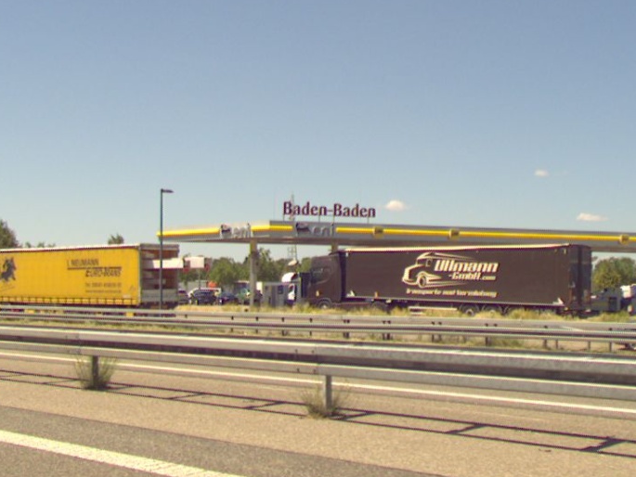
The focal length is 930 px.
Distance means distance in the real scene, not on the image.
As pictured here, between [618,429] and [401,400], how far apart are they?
117 inches

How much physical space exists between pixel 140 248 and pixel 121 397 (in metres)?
33.8

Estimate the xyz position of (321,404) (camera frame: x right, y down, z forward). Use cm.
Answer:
(3, 182, 1045)

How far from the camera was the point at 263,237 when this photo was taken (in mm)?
57723

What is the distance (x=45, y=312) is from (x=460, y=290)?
20.9 m

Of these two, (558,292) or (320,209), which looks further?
(320,209)

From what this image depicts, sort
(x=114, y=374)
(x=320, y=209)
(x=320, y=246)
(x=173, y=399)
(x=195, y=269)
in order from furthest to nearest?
(x=320, y=246) → (x=320, y=209) → (x=195, y=269) → (x=114, y=374) → (x=173, y=399)

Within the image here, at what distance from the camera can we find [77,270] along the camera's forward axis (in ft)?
155

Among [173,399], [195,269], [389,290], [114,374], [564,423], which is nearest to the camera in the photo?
[564,423]

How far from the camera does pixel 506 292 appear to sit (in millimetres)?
46442

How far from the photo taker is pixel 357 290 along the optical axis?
5235cm

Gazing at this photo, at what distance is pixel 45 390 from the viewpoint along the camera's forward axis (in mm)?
12180

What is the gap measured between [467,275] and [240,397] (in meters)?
37.5

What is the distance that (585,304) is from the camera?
45667 millimetres

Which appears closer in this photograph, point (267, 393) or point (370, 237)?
point (267, 393)

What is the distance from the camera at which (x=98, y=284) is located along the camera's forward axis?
4622cm

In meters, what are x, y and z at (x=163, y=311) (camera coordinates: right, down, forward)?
(-7.66, 3.53, 45.68)

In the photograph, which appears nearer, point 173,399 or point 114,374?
point 173,399

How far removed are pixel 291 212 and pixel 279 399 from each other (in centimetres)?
4744

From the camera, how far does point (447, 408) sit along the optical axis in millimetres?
10490

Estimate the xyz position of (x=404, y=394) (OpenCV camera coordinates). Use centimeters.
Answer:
(112, 199, 1211)

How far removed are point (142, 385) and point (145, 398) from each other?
1638 millimetres

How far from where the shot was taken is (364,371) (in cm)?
890
